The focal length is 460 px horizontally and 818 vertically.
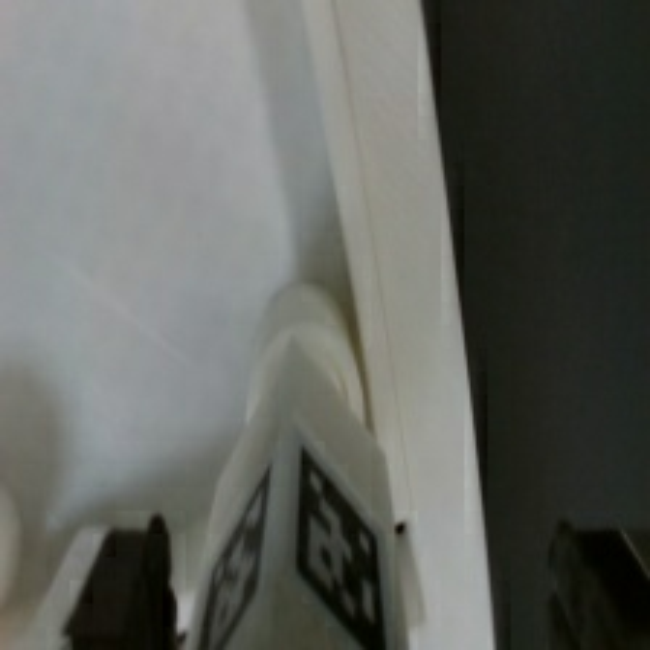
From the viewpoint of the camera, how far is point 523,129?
0.148 metres

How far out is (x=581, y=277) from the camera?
0.158 meters

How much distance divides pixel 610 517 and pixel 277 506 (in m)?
0.153

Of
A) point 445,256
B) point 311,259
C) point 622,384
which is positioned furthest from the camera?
point 622,384

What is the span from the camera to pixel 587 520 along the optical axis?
0.570 ft

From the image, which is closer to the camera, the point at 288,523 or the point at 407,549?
the point at 288,523

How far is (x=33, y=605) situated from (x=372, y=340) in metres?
0.125

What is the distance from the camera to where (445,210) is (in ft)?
0.395

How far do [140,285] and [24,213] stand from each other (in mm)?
34

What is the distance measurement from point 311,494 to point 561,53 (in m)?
0.118

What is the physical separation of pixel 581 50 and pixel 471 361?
0.065 meters

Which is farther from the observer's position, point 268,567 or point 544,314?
point 544,314

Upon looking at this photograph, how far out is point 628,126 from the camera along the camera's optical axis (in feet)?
0.496

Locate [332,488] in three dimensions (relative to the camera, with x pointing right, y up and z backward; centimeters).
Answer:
(0.0, -1.9, -8.9)

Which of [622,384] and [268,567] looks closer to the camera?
[268,567]

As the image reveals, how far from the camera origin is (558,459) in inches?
6.63

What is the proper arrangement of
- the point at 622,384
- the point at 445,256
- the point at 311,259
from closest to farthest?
the point at 445,256 → the point at 311,259 → the point at 622,384

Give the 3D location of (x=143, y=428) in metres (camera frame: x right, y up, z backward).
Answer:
(-0.060, -0.020, -0.148)

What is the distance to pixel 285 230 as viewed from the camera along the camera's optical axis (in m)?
0.142

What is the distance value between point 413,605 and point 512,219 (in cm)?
7.7

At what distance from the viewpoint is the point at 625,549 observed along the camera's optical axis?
7.6 centimetres

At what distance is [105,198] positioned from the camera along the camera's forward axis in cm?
13.6

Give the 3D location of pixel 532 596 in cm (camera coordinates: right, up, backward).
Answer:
(7.8, -6.0, -17.6)
